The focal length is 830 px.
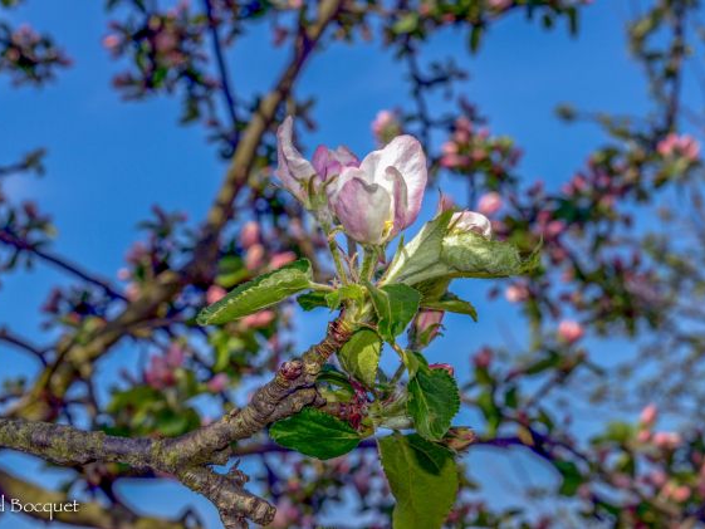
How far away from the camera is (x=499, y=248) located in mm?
913

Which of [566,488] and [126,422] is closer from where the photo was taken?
[566,488]

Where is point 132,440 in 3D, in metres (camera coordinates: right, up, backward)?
(-0.27, -0.22, -1.04)

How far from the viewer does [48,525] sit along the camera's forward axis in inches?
93.7

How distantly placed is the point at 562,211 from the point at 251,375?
4.60 feet

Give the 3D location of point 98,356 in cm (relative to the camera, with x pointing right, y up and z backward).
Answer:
(-88, -32, -288)

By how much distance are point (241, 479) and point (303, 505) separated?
229cm

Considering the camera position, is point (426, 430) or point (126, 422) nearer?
point (426, 430)

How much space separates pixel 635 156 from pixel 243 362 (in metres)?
2.14

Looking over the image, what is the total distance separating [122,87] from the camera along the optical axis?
376cm

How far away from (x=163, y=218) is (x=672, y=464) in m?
2.37

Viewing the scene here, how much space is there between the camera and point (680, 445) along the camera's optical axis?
11.6 feet

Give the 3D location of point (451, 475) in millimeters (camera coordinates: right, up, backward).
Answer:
(132, -280, -1094)

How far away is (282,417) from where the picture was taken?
1.00 metres

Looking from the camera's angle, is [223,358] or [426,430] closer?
[426,430]

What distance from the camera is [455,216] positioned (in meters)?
1.02

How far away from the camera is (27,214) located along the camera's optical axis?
3414 millimetres

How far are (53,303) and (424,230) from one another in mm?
2807

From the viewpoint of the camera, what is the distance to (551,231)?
347 cm

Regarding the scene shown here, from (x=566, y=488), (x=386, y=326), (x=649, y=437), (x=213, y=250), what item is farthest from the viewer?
(x=649, y=437)

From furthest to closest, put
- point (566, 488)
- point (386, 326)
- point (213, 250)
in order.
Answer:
point (213, 250)
point (566, 488)
point (386, 326)

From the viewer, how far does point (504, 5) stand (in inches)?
130

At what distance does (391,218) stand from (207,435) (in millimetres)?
344
